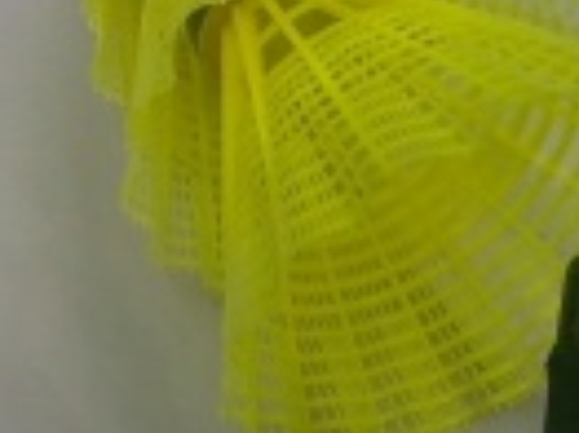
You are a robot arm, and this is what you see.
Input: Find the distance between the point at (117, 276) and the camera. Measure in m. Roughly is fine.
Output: It's roughly 0.14 meters from the lens.
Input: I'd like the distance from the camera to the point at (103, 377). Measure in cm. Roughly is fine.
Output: Approximately 13 centimeters.
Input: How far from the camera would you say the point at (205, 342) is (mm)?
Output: Looks like 140 millimeters.
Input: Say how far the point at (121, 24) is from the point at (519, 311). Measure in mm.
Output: It's about 67 millimeters.
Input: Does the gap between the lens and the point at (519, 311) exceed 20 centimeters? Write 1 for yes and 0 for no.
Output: 0
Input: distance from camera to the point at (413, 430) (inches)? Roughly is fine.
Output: Somewhere near 5 inches.
